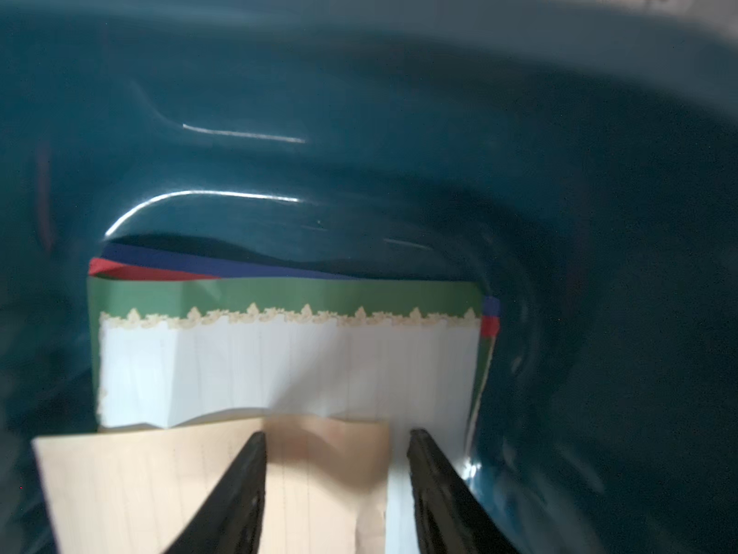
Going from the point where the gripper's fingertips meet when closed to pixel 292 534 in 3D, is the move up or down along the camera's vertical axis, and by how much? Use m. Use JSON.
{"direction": "down", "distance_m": 0.030}

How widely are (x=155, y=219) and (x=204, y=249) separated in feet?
0.054

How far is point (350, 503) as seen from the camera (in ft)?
0.332

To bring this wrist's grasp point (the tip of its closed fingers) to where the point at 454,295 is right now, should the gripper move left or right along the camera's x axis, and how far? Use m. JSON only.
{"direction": "right", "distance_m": 0.034}

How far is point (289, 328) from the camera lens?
0.303ft

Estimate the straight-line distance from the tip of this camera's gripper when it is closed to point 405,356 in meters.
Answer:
0.033

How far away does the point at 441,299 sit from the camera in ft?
0.315

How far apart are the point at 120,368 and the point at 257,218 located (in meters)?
0.061

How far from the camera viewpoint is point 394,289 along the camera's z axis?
0.309 ft

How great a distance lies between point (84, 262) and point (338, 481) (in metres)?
0.102

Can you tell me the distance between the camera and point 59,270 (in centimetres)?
8.6

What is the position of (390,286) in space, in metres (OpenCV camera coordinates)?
(0.006, 0.003, 0.094)

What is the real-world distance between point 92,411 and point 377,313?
0.100 meters

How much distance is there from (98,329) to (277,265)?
5.8cm

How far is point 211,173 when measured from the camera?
3.38 inches

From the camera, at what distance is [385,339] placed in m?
0.096

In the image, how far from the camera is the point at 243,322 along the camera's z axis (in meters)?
0.091

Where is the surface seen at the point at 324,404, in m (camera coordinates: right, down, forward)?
(-0.015, 0.037, 0.097)

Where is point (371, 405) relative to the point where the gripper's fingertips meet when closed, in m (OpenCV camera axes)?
(0.009, -0.012, 0.003)

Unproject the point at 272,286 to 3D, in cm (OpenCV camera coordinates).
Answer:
(-2.9, 0.2, 9.0)

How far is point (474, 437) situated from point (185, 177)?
118mm

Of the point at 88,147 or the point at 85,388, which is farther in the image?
the point at 85,388

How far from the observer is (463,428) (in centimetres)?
10.4

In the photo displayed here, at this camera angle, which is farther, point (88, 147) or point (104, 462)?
point (104, 462)
